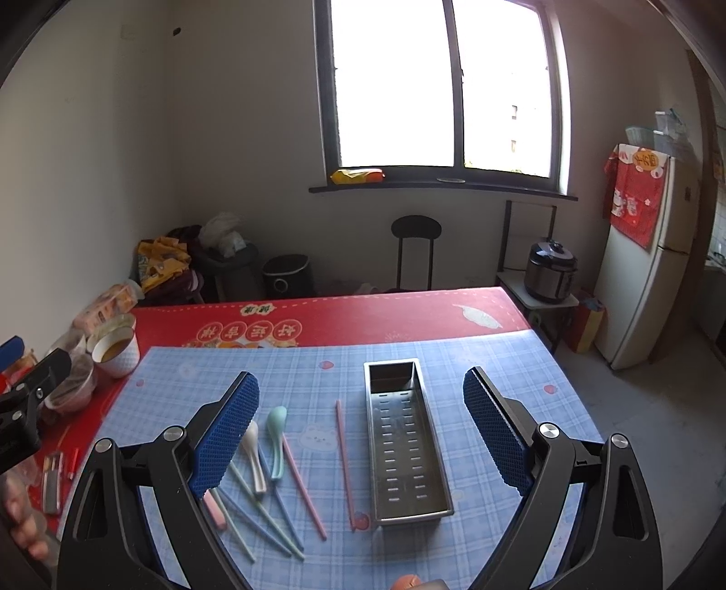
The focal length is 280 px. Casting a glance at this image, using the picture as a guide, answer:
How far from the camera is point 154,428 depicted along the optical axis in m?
0.392

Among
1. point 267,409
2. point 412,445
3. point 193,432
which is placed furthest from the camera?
point 267,409

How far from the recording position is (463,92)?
113.5cm

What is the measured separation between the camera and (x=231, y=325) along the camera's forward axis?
2.238 ft

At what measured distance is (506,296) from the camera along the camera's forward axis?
71.3 cm

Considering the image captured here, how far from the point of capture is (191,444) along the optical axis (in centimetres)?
6.8

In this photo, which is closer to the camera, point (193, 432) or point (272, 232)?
point (193, 432)

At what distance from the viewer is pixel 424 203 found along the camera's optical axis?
4.325 ft

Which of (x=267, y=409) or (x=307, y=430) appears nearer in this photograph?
(x=307, y=430)

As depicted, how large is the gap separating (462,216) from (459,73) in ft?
2.749

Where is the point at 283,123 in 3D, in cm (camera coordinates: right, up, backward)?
(-35.4, 85.1, -111.7)

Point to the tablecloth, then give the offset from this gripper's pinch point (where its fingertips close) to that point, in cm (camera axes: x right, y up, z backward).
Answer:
(316, 376), offset (-7.9, -10.8, -39.0)

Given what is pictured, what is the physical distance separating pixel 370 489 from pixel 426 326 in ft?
1.290

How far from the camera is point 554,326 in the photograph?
4.934 ft

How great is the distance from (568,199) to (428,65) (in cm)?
111.2

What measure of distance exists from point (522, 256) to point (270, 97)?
5.355 ft

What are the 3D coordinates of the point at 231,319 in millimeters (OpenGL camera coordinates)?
(-340, -50, -704)

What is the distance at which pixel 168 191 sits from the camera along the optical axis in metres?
1.155
